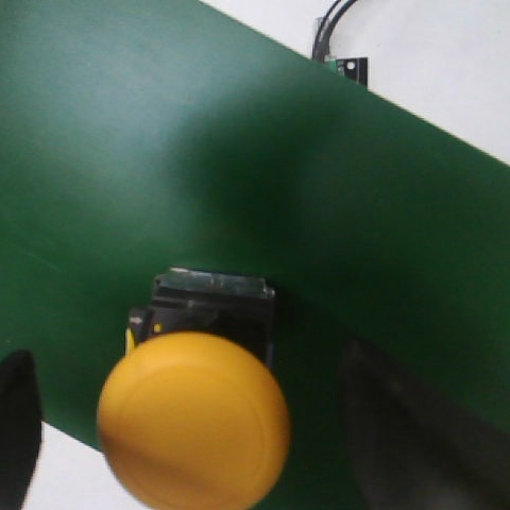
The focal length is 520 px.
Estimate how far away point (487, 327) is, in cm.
16.5
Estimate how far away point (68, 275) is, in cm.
17.8
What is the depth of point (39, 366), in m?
0.185
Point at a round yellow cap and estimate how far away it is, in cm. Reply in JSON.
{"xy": [193, 420], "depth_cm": 10.3}
